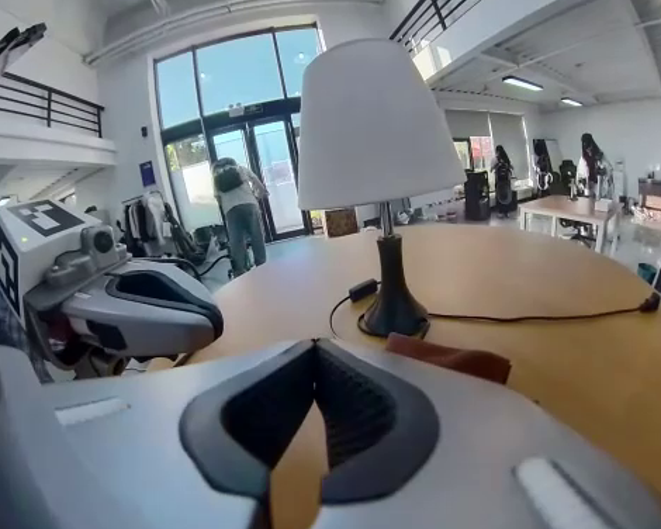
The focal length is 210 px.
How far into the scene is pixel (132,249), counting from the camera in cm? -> approx. 305 centimeters
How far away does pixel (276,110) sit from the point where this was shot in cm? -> approx. 325 centimeters
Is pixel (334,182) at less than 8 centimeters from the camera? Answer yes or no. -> no
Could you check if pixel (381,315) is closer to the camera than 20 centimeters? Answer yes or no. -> no
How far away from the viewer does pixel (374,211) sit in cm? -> approx. 381 centimeters
